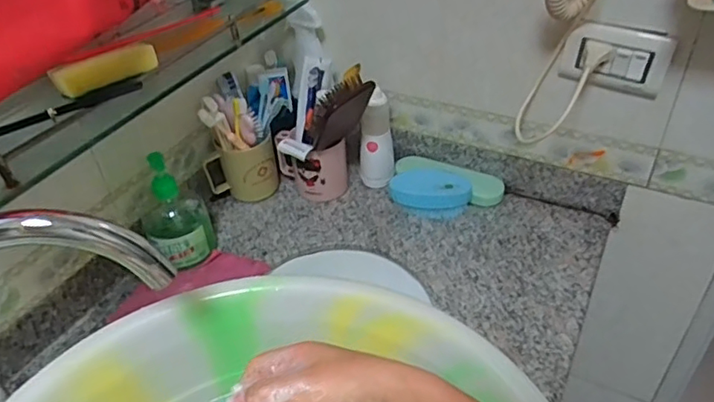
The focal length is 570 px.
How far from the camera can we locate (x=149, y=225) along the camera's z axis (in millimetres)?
763

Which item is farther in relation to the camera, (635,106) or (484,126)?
(484,126)

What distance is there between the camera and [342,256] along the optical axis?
80.7 cm

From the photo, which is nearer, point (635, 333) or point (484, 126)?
point (484, 126)

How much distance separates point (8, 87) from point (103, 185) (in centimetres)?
33.8

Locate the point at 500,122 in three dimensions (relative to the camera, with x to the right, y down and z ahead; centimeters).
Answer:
(20.4, -11.2, 81.1)

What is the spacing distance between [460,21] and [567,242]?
334 millimetres

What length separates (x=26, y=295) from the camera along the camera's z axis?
2.133ft

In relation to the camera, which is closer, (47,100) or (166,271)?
(166,271)

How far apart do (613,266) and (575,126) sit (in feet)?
0.864

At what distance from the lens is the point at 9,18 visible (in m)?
0.398

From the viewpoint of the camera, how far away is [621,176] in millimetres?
771

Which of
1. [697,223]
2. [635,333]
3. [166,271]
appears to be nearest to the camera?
[166,271]

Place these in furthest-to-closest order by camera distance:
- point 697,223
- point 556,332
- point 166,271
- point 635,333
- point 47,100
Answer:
1. point 635,333
2. point 697,223
3. point 556,332
4. point 47,100
5. point 166,271

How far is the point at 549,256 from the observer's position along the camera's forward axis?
0.768 meters

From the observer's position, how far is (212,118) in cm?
75.4

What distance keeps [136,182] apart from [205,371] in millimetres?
325

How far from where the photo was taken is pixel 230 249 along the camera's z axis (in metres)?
0.809

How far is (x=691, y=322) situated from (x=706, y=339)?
0.049m

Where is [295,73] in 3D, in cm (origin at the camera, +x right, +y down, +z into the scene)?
(-9.6, -19.9, 88.7)

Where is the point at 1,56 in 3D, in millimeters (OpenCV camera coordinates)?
(-238, -97, 381)

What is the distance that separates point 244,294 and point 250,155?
348 millimetres

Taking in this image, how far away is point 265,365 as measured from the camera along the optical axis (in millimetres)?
408
